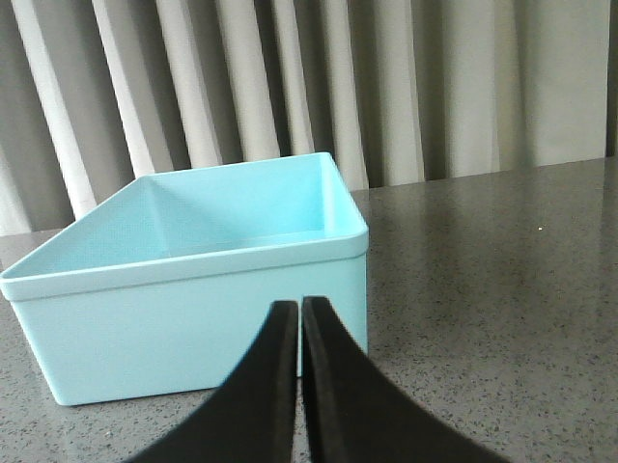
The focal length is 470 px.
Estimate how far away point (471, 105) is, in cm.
74.8
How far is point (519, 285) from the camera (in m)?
0.415
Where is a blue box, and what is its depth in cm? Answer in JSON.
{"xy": [193, 279], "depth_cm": 29.4}
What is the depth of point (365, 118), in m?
0.774
